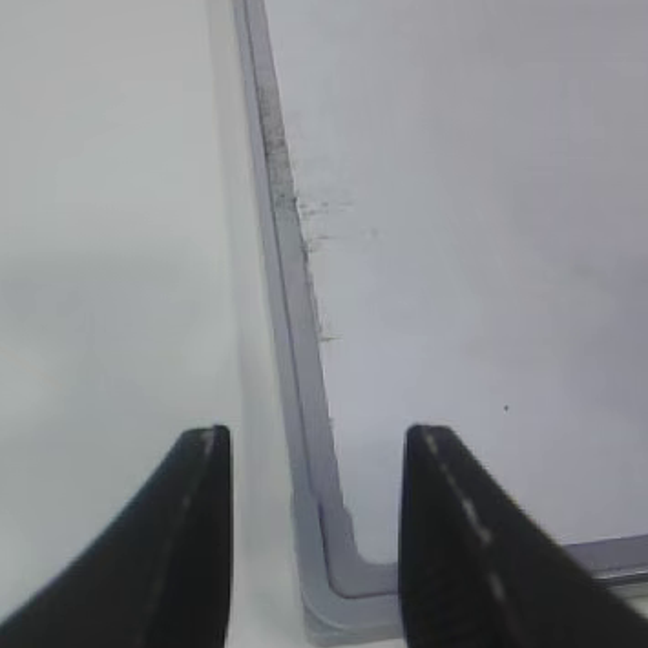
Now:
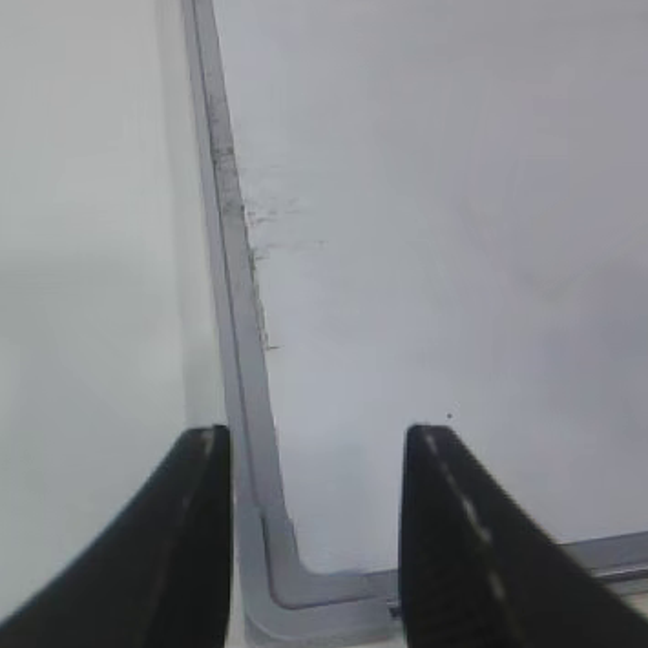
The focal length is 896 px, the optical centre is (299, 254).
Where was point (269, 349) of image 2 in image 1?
[324, 340]
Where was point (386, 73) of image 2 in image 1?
[437, 64]
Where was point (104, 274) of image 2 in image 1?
[160, 267]
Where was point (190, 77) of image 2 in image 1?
[242, 71]
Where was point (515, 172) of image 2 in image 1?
[570, 162]
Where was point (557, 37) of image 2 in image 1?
[613, 24]
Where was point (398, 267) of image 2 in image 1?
[452, 259]
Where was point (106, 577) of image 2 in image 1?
on the gripper
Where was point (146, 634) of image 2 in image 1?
on the gripper
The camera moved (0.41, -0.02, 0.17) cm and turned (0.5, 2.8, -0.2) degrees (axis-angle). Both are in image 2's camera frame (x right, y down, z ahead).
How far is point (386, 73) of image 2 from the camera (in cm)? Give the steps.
In image 1: (437, 64)
Lens distortion: small
Corrected for the turn = (437, 64) rotated by (-0.5, -2.8, 0.2) degrees = (393, 74)
Shift in x = 393 - 386 = 7 px, too small to triangulate
Estimated depth: about 49.6 cm
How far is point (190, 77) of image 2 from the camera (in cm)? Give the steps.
In image 1: (242, 71)
Lens distortion: small
Corrected for the turn = (242, 71) rotated by (-0.5, -2.8, 0.2) degrees = (199, 78)
Shift in x = 199 - 190 = 9 px, too small to triangulate
Estimated depth: about 50.0 cm
